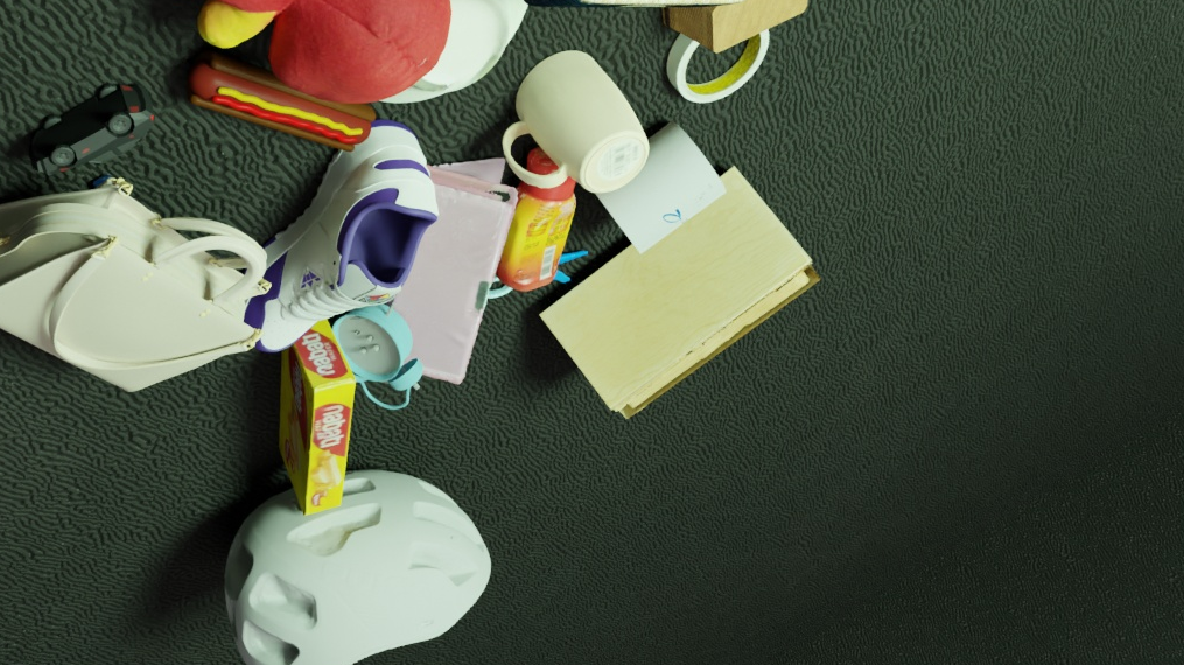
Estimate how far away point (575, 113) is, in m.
0.84
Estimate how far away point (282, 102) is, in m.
0.77
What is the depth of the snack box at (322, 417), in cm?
102.6
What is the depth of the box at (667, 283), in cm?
111.9
